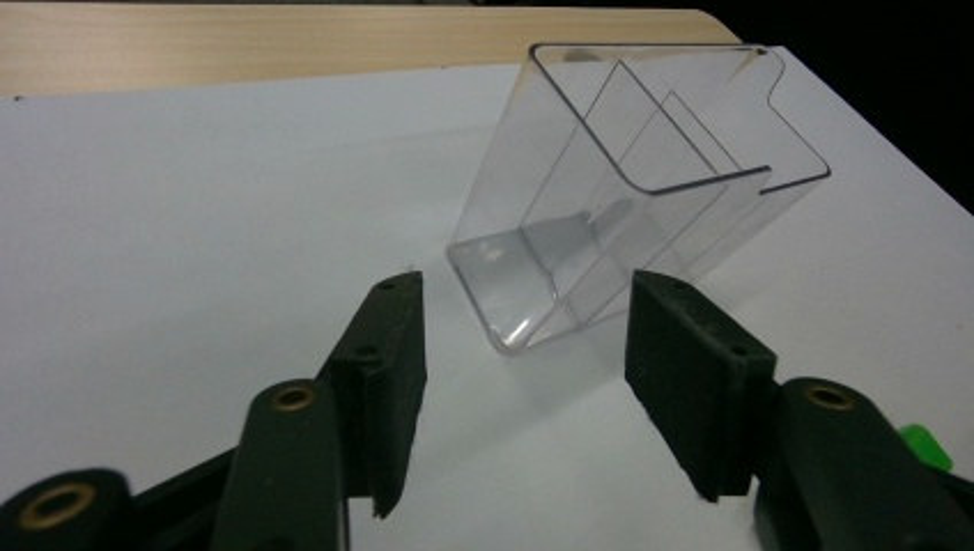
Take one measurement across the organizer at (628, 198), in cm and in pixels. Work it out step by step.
Actual span ≈ 14.5 cm
Edges: (455, 231), (768, 98)
Span in the image = √((768 − 455)² + (231 − 98)²) = 340 px
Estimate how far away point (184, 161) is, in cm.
20.9
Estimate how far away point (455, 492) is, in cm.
17.0
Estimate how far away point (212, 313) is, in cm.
17.7
